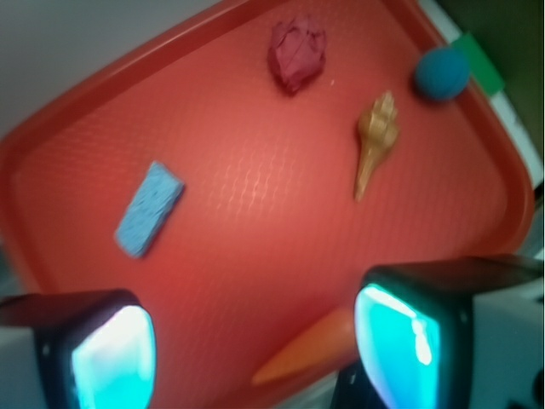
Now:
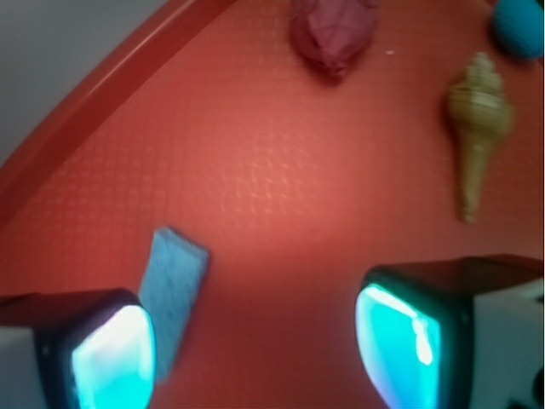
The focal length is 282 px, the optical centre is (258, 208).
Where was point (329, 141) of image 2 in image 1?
[279, 131]
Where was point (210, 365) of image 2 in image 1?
[168, 263]
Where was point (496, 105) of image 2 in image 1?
[385, 126]
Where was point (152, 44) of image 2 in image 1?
[176, 43]
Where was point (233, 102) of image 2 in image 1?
[222, 93]
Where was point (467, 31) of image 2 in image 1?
[389, 77]
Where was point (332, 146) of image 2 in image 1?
[280, 134]
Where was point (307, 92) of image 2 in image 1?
[271, 97]
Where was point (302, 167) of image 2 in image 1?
[257, 144]
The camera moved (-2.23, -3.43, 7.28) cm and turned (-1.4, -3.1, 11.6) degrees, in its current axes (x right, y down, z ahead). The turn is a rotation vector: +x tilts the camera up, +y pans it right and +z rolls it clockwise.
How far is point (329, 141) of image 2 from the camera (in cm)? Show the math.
Same point in image 1: (279, 131)
Lens distortion: small
With the camera's turn undone = (279, 131) rotated by (1.4, 3.1, -11.6) degrees = (278, 119)
Parallax in x = 278 − 329 = -51 px
Pixels from centre = 278 − 258 = 20 px
Depth = (focal length × move right − pixels from centre × move ahead) / parallax = (282 × (-2.23) − 20 × 7.28) / (-51) = (-628.86 − 145.6) / (-51) = -774.46 / (-51) = 15.2 cm
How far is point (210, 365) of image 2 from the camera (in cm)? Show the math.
Same point in image 1: (168, 263)
Lens distortion: small
With the camera's turn undone = (168, 263) rotated by (1.4, 3.1, -11.6) degrees = (197, 270)
Parallax in y = 270 − 365 = -95 px
Pixels from centre = 270 − 208 = 62 px
Depth = (focal length × move down − pixels from centre × move ahead) / parallax = (282 × (-3.43) − 62 × 7.28) / (-95) = (-967.26 − 451.36) / (-95) = -1418.62 / (-95) = 14.9 cm
